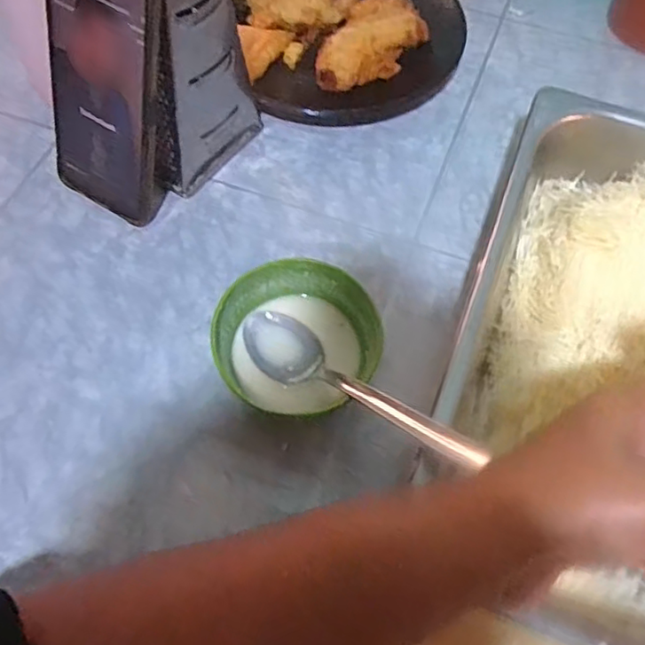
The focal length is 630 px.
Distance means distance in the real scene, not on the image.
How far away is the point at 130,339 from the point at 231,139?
16.2 cm

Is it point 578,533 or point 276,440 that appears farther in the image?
point 276,440

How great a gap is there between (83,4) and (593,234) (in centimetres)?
32.0

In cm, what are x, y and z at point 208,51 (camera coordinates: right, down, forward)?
(-7.0, -16.7, 37.3)

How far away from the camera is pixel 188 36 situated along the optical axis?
1.162ft

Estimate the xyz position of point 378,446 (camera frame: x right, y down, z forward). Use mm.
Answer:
(32, 70, 363)

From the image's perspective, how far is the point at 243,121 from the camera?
443 millimetres

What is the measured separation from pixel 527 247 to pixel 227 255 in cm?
19.6

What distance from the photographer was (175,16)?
1.104ft

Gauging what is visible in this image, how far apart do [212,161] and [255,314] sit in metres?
0.134

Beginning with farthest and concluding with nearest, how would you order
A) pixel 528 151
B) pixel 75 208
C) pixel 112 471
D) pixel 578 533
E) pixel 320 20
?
1. pixel 320 20
2. pixel 75 208
3. pixel 528 151
4. pixel 112 471
5. pixel 578 533

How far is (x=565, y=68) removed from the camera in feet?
1.680

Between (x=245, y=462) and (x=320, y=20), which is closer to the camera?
(x=245, y=462)

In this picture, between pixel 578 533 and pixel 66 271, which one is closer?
pixel 578 533

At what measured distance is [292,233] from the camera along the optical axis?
0.429 m

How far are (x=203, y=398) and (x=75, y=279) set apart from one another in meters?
0.127

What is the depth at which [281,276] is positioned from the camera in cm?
37.6

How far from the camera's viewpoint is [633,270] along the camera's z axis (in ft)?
1.194

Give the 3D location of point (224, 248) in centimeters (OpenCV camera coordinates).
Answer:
(-6.7, -5.0, 42.1)

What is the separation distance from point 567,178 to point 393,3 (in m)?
0.212

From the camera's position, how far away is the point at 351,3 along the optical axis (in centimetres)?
50.3

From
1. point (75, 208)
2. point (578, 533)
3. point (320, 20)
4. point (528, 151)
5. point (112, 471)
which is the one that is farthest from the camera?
point (320, 20)

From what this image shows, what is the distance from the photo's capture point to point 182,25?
345mm
